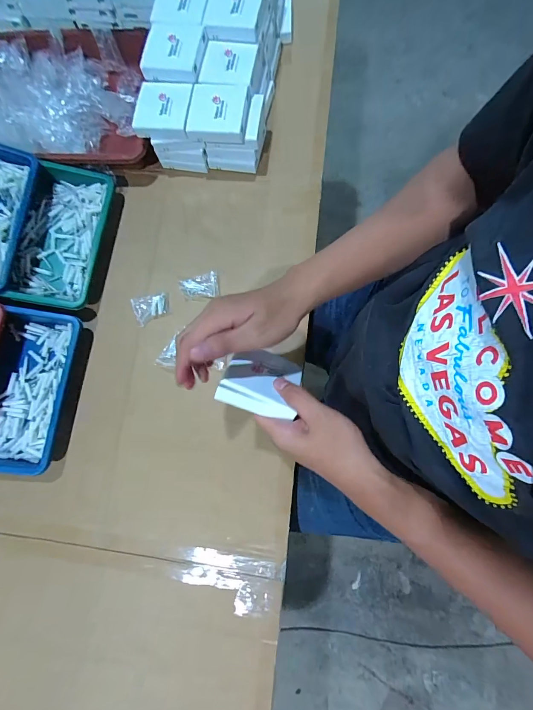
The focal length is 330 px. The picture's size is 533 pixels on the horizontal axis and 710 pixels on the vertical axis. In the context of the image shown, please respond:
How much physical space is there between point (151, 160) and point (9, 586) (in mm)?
687

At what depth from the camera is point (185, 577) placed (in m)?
0.452

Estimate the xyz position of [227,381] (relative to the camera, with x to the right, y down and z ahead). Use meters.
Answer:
(-0.039, 0.026, 0.327)

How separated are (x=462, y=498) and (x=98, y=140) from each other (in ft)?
2.436

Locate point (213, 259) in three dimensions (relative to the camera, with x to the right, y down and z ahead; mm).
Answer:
(-85, -153, 524)

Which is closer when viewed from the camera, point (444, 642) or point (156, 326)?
point (156, 326)

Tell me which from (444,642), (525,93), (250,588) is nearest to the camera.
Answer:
(525,93)

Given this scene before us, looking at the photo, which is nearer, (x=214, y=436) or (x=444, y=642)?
(x=214, y=436)

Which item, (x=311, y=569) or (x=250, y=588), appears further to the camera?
(x=311, y=569)

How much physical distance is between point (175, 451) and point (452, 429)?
378mm

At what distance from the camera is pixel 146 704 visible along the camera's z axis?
0.428m

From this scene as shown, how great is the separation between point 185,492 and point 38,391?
0.272 metres

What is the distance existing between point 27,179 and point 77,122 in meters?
0.133

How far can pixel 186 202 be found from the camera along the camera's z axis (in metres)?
0.552

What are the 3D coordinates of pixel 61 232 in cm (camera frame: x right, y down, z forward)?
(-33.9, -20.3, 54.0)

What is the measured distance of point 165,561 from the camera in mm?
457

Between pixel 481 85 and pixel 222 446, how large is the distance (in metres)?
2.029

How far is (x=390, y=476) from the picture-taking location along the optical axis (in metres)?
0.310

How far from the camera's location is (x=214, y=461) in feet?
1.586

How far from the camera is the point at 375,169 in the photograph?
1.563 meters

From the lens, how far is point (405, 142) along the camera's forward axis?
155.0 centimetres

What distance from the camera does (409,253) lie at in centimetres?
37.1

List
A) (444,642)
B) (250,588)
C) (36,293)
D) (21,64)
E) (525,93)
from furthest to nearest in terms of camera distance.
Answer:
1. (444,642)
2. (21,64)
3. (36,293)
4. (250,588)
5. (525,93)
